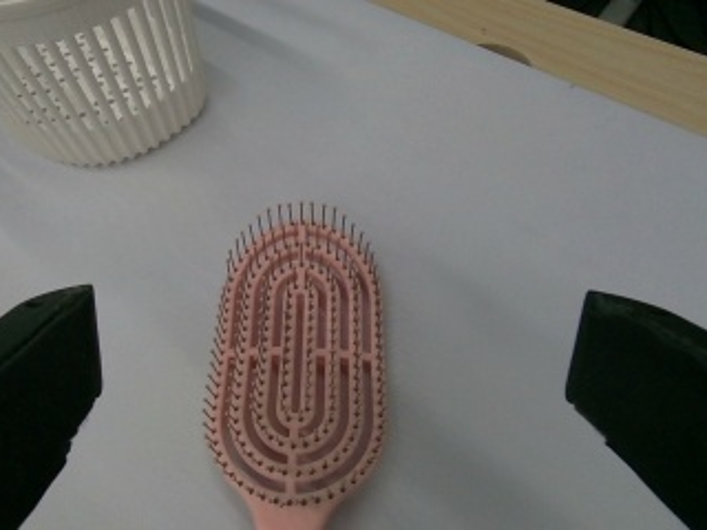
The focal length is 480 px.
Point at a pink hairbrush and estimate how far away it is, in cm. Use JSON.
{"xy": [299, 358], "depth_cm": 20.2}
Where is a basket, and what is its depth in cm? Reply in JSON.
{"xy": [65, 76], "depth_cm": 21.3}
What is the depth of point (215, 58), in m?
0.307
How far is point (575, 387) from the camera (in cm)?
8.8
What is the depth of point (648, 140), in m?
0.249
